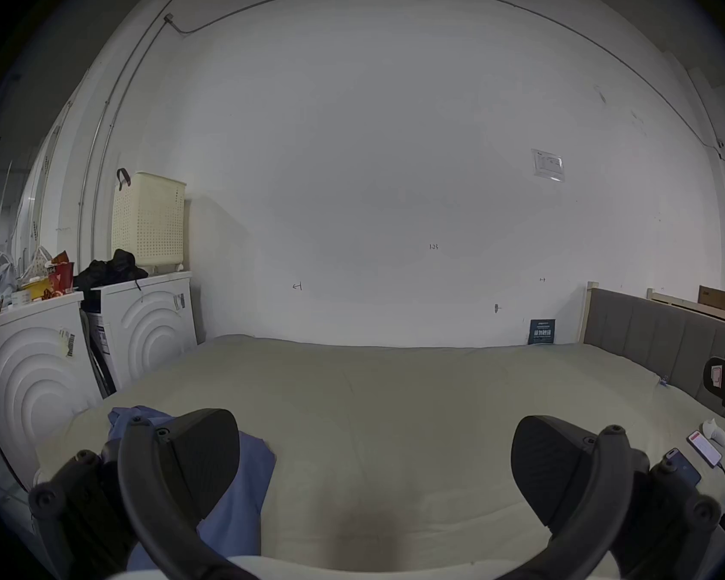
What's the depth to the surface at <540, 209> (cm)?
about 99.8 centimetres
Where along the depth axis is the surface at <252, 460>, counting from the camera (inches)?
about 14.4 inches
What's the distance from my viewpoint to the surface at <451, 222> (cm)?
about 105.5 centimetres
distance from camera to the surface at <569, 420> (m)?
about 0.425 metres
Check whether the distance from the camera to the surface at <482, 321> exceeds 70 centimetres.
yes
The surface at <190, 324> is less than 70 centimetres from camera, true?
no
